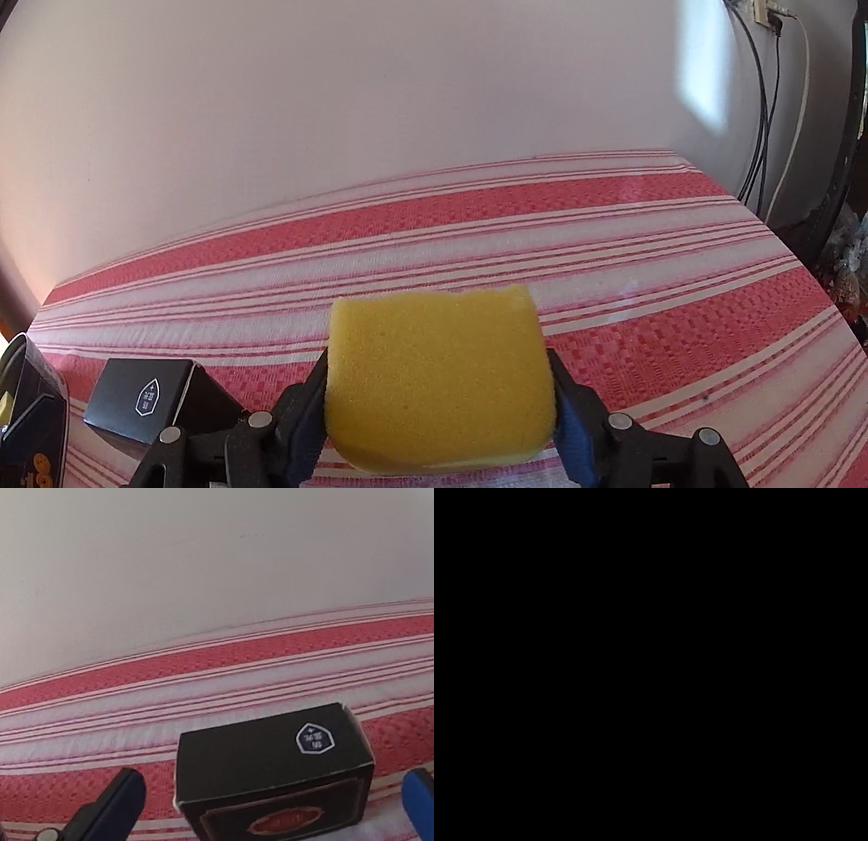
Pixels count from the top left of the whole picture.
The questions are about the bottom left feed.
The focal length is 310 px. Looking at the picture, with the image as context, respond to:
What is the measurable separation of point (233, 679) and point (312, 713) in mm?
148

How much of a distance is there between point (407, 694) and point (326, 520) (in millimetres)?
224

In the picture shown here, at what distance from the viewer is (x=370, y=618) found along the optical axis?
33.8 cm

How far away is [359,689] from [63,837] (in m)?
0.237

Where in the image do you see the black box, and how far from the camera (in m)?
[274,781], 0.116 m

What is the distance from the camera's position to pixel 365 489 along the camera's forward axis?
295 mm

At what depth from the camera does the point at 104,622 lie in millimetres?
379

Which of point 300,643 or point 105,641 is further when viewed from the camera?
point 105,641

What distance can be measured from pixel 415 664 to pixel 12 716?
0.463 meters

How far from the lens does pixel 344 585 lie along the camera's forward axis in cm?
36.3

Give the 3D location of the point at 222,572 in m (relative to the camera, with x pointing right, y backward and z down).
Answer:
(0.004, -0.353, -0.108)

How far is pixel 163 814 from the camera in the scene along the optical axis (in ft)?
0.565

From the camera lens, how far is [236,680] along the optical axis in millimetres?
286

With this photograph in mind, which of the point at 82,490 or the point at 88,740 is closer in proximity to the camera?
the point at 88,740

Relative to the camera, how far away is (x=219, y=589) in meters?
0.365

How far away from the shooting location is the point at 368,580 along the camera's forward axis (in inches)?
14.10

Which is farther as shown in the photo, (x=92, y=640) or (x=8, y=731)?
(x=92, y=640)

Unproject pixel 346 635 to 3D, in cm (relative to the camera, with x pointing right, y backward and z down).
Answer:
(14.1, -31.7, -3.3)
